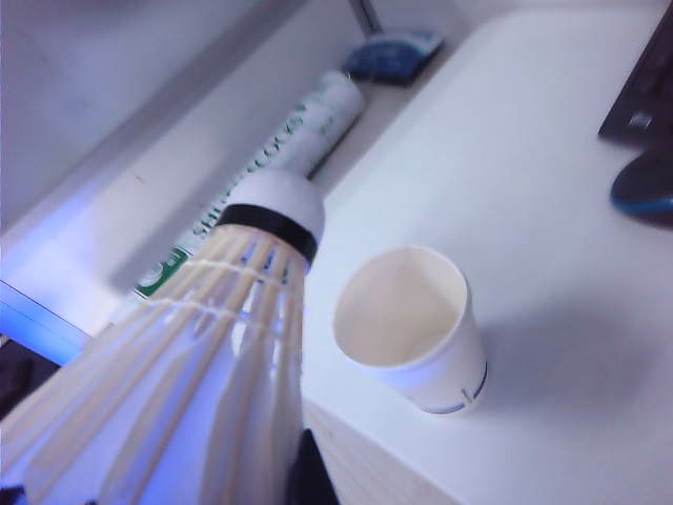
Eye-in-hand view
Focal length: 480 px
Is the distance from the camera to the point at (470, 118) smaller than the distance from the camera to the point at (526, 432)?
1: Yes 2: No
2: No
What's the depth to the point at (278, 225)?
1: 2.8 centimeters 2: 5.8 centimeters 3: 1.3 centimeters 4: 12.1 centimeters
4: 12.1 centimeters
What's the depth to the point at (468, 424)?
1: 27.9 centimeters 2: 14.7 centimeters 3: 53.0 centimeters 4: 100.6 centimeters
1: 27.9 centimeters
